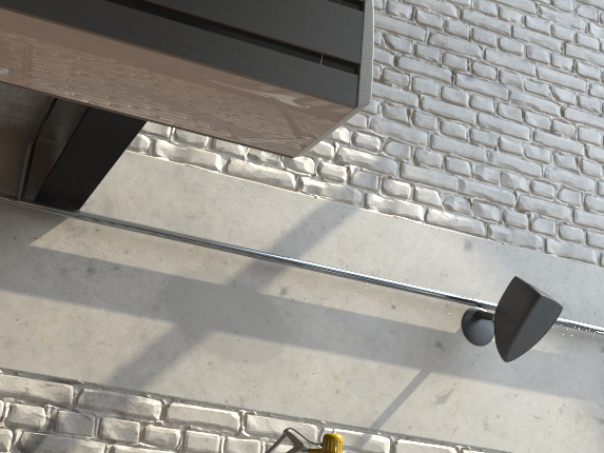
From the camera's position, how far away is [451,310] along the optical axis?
3.49 meters

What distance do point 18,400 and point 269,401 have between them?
81 centimetres

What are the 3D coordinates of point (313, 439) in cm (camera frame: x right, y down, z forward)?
(4, 70, 312)

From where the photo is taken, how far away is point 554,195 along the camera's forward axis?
3.85m

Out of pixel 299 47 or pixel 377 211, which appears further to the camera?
pixel 377 211

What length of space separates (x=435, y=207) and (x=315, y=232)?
1.76 feet

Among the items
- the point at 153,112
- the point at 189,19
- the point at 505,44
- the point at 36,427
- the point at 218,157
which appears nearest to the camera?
the point at 189,19

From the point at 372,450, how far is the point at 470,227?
3.12 feet

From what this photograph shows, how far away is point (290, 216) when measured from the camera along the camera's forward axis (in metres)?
3.30

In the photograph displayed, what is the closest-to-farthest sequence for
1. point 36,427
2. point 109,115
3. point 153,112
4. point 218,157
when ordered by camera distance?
point 153,112, point 109,115, point 36,427, point 218,157

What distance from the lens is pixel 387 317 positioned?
3362mm

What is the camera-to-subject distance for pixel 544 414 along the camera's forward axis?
3536mm

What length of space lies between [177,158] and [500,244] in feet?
4.32

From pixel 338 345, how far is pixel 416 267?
0.45m

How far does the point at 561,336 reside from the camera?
3666 mm

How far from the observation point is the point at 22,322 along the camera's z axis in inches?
111

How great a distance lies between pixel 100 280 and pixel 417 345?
3.82 feet

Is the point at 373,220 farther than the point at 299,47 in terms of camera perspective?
Yes

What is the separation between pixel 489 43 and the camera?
3.92 m

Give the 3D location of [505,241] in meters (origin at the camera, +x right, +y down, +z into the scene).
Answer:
(0.79, 0.06, 3.68)

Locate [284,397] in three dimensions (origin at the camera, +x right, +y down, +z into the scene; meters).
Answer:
(-0.06, 0.56, 3.12)

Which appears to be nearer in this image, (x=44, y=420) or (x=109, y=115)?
(x=109, y=115)

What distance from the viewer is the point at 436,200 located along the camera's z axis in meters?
3.59
